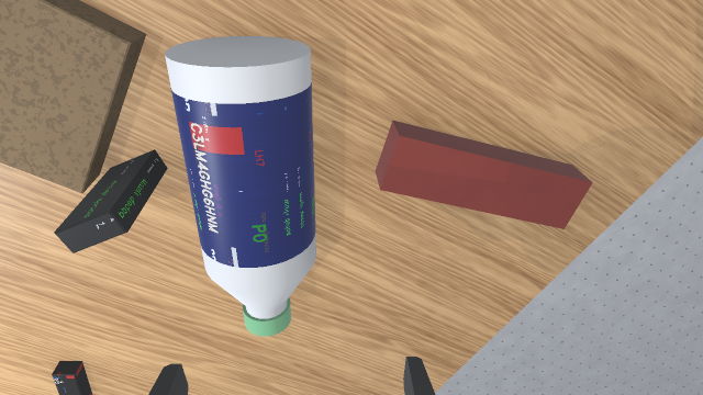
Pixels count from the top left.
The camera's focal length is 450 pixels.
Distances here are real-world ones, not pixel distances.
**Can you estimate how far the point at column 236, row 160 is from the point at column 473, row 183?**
0.138 m

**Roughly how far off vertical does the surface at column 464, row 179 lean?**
90°

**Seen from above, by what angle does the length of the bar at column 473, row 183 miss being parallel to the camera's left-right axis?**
16°

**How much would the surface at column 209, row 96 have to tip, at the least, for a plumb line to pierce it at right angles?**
17°

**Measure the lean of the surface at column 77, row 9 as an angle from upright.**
0°

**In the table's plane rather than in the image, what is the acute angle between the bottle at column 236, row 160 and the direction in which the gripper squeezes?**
90°

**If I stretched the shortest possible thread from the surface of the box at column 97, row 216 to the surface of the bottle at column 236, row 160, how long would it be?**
0.022 m

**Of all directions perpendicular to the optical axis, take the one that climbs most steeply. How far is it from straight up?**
59°

